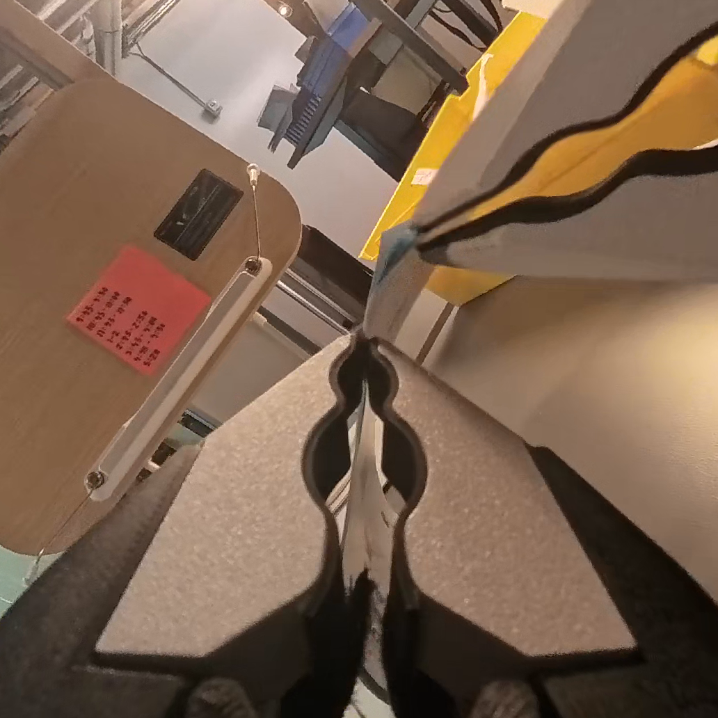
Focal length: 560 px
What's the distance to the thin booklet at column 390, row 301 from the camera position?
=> ~5.5 in.
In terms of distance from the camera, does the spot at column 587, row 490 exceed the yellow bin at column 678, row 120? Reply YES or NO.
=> NO.
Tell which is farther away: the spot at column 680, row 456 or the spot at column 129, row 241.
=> The spot at column 129, row 241.
